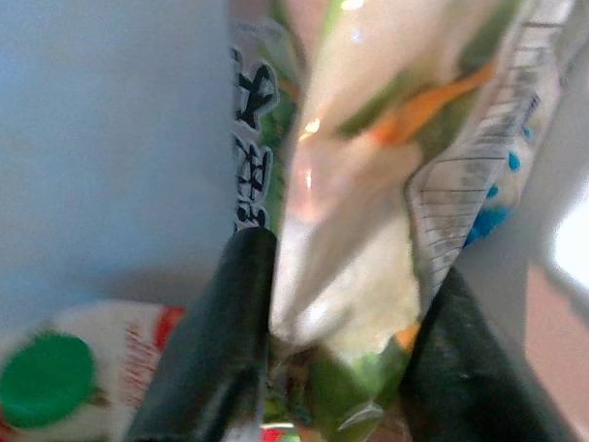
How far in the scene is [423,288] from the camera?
0.060 meters

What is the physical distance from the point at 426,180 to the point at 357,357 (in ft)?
0.096

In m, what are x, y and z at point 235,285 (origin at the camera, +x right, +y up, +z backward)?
(-0.010, -0.011, -0.064)

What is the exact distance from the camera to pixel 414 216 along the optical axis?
0.059 meters

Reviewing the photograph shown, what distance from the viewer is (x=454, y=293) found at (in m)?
0.063

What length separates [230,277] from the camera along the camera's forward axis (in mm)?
66

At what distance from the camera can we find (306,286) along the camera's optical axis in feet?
0.198

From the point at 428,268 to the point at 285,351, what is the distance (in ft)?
0.086

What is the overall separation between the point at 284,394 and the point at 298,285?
0.080ft

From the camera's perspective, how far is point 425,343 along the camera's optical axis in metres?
0.061

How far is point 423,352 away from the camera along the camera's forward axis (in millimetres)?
61

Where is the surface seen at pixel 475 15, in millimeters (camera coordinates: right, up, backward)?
(28, 31, -59)

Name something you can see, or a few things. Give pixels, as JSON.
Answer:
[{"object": "green cap", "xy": [45, 378]}]

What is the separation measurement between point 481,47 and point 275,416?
7.4 centimetres

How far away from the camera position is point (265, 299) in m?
0.065
